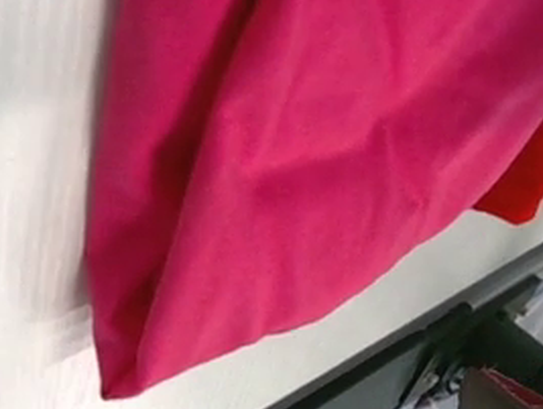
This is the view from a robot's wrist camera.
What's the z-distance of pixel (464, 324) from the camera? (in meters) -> 0.635 m
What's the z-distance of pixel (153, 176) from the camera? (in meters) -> 0.202 m
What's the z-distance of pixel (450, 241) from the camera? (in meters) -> 0.488 m
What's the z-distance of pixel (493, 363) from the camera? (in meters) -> 0.655 m
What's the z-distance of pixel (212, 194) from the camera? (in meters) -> 0.201 m
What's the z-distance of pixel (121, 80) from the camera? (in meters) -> 0.185 m
